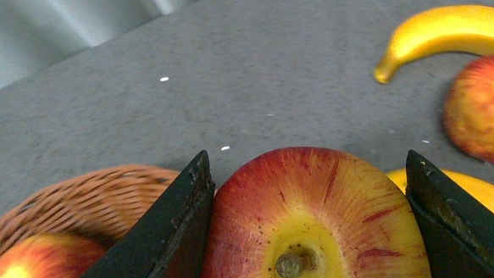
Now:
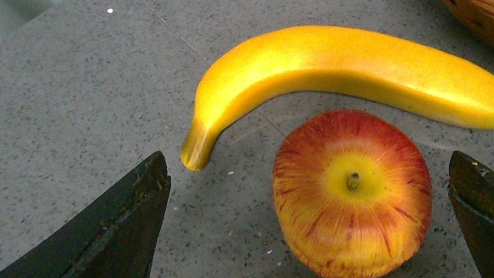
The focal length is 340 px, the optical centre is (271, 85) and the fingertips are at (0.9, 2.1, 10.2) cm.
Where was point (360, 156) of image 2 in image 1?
out of view
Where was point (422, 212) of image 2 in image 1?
out of view
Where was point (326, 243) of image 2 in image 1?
[493, 115]
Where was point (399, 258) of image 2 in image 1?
out of view
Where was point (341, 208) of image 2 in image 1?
out of view
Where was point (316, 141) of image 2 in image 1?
out of view
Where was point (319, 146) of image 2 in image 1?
out of view
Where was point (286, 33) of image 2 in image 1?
[467, 8]
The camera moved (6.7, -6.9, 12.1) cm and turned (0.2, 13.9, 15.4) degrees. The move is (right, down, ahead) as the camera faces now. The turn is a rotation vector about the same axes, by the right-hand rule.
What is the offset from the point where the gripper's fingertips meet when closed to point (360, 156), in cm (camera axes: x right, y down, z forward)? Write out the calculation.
Same point in image 1: out of view, so can't triangulate
Depth ≈ 13.6 cm
Right of the camera = (x - centre x) * depth / focal length = (360 - 271) * 13.6 / 340 = 3.6 cm
Down from the camera = (y - centre y) * depth / focal length = (156 - 85) * 13.6 / 340 = 2.8 cm
From the fingertips = (right, down, depth) - fingertips = (3.6, 2.8, 13.6) - (0.9, 2.1, 10.2) = (2.7, 0.7, 3.4) cm
Is that point where the fingertips would close? no
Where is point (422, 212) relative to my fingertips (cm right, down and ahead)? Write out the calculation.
Same point in image 1: out of view, so can't triangulate
Depth ≈ 12.6 cm
Right of the camera = (x - centre x) * depth / focal length = (422 - 271) * 12.6 / 340 = 5.6 cm
Down from the camera = (y - centre y) * depth / focal length = (212 - 85) * 12.6 / 340 = 4.7 cm
From the fingertips = (right, down, depth) - fingertips = (5.6, 4.7, 12.6) - (0.9, 2.1, 10.2) = (4.7, 2.6, 2.4) cm
Is that point where the fingertips would close? no
